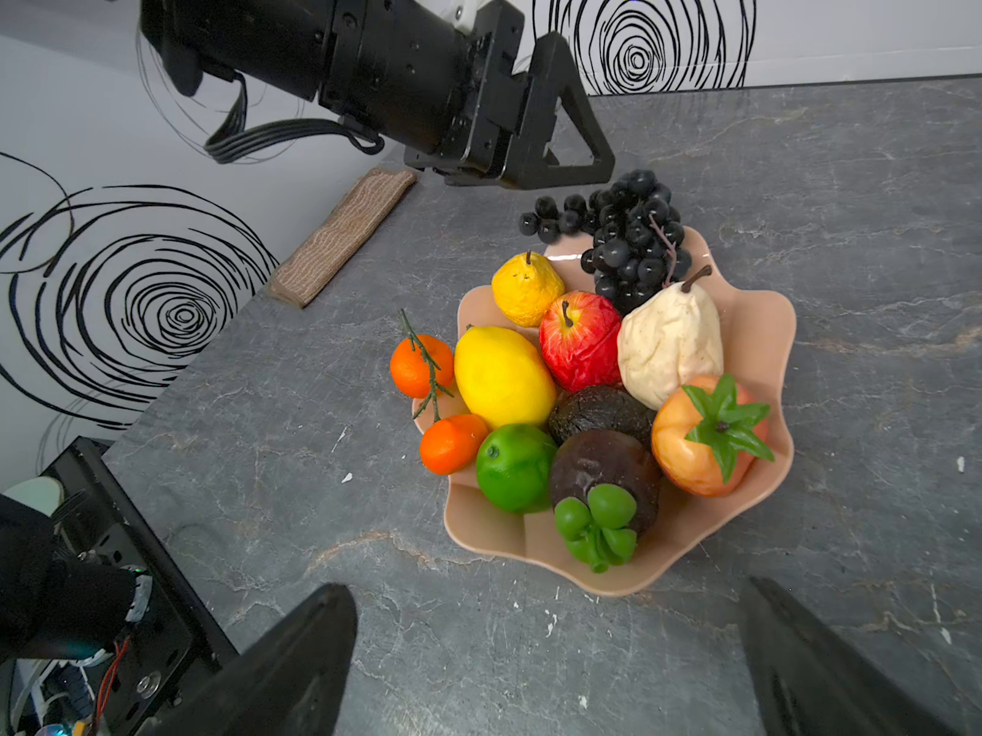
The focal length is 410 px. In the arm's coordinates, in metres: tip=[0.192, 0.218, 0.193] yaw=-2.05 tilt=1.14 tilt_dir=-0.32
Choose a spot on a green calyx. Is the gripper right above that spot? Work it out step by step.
Green calyx: pixel (724, 430)
Spot straight below the gripper: (648, 657)
Error right in the picture ≈ 0.061 m
Error up in the picture ≈ 0.077 m
Picture right, in the arm's axes = (cos(yaw), sin(yaw)) = (cos(-2.05), sin(-2.05)) = (-0.461, -0.887)
Picture up, in the arm's axes = (-sin(yaw), cos(yaw)) = (0.887, -0.461)
Move = error right × picture right + error up × picture up = 0.061 × (-0.461, -0.887) + 0.077 × (0.887, -0.461) = (0.040, -0.090) m
Goal = tip + move = (0.192, 0.218) + (0.040, -0.090) = (0.232, 0.128) m
Length of the move = √(0.040² + (-0.090)²) = 0.098 m
Lined up (within 0.02 m)? 0.098 ≥ 0.02, so no
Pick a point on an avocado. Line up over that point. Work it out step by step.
Avocado: pixel (601, 407)
Spot straight below the gripper: (648, 657)
Error right in the picture ≈ -0.001 m
Error up in the picture ≈ 0.120 m
Picture right, in the arm's axes = (cos(yaw), sin(yaw)) = (cos(-2.05), sin(-2.05)) = (-0.461, -0.887)
Picture up, in the arm's axes = (-sin(yaw), cos(yaw)) = (0.887, -0.461)
Move = error right × picture right + error up × picture up = -0.001 × (-0.461, -0.887) + 0.120 × (0.887, -0.461) = (0.107, -0.054) m
Goal = tip + move = (0.192, 0.218) + (0.107, -0.054) = (0.299, 0.164) m
Length of the move = √(0.107² + (-0.054)²) = 0.120 m
Lined up already (within 0.02 m)? 0.120 ≥ 0.02, so no
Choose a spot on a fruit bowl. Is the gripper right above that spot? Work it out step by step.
Fruit bowl: pixel (757, 315)
Spot straight below the gripper: (648, 657)
Error right in the picture ≈ 0.103 m
Error up in the picture ≈ 0.164 m
Picture right, in the arm's axes = (cos(yaw), sin(yaw)) = (cos(-2.05), sin(-2.05)) = (-0.461, -0.887)
Picture up, in the arm's axes = (-sin(yaw), cos(yaw)) = (0.887, -0.461)
Move = error right × picture right + error up × picture up = 0.103 × (-0.461, -0.887) + 0.164 × (0.887, -0.461) = (0.098, -0.167) m
Goal = tip + move = (0.192, 0.218) + (0.098, -0.167) = (0.290, 0.051) m
Length of the move = √(0.098² + (-0.167)²) = 0.194 m
Lined up (within 0.02 m)? 0.194 ≥ 0.02, so no
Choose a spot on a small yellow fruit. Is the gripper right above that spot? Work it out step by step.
Small yellow fruit: pixel (528, 284)
Spot straight below the gripper: (648, 657)
Error right in the picture ≈ -0.042 m
Error up in the picture ≈ 0.213 m
Picture right, in the arm's axes = (cos(yaw), sin(yaw)) = (cos(-2.05), sin(-2.05)) = (-0.461, -0.887)
Picture up, in the arm's axes = (-sin(yaw), cos(yaw)) = (0.887, -0.461)
Move = error right × picture right + error up × picture up = -0.042 × (-0.461, -0.887) + 0.213 × (0.887, -0.461) = (0.208, -0.061) m
Goal = tip + move = (0.192, 0.218) + (0.208, -0.061) = (0.400, 0.157) m
Length of the move = √(0.208² + (-0.061)²) = 0.217 m
Lined up (within 0.02 m)? 0.217 ≥ 0.02, so no
